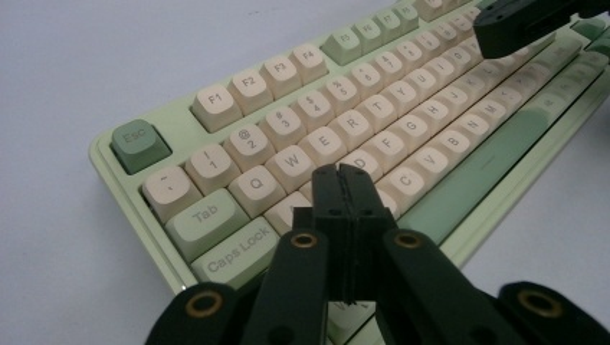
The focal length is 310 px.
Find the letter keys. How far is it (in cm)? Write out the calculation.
Pixel: (374, 108)
Edge pixels: (368, 98), (388, 124)
Apparent span = sqrt((388 - 368)**2 + (124 - 98)**2) = 33 px
True span ~ 1.7 cm
Distance from the camera = focal length * true span / apparent span = 310 * 1.7 / 33 = 16.0 cm
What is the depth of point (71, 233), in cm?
14.2
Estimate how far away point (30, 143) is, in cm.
16.8
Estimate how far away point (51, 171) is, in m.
0.159
